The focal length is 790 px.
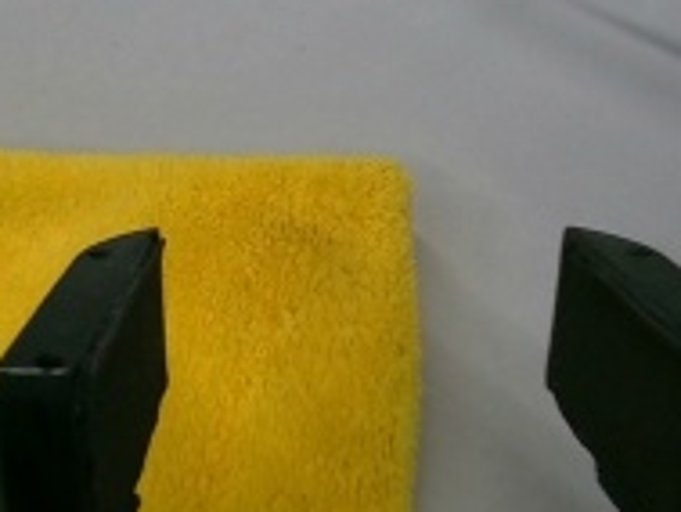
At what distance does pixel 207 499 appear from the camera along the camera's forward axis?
0.441 feet

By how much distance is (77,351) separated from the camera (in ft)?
0.23

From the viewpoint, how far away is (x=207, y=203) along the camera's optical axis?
0.16m

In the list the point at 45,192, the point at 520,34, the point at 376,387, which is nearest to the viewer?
the point at 376,387

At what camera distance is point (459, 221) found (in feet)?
0.54

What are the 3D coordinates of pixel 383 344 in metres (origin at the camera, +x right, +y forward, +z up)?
(0.008, 0.145, -0.016)

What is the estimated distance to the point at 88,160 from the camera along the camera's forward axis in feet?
0.55

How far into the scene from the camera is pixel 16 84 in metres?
0.20

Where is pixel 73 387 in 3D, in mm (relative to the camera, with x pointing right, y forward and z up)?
(-23, 68, -12)

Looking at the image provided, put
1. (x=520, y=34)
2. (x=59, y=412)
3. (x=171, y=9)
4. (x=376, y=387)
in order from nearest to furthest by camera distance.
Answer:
1. (x=59, y=412)
2. (x=376, y=387)
3. (x=520, y=34)
4. (x=171, y=9)

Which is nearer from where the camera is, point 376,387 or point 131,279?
point 131,279

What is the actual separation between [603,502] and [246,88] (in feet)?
0.39

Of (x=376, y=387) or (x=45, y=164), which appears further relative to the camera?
(x=45, y=164)

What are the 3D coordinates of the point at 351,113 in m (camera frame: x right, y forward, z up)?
(0.002, 0.181, 0.033)

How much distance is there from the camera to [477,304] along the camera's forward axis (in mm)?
154

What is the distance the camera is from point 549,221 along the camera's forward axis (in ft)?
0.53

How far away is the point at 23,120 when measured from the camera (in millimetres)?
195

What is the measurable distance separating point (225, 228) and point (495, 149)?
61 millimetres

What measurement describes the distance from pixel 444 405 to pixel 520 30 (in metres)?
0.09

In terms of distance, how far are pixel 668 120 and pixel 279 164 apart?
0.08 m

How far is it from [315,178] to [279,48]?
0.173 ft

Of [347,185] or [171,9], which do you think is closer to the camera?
[347,185]
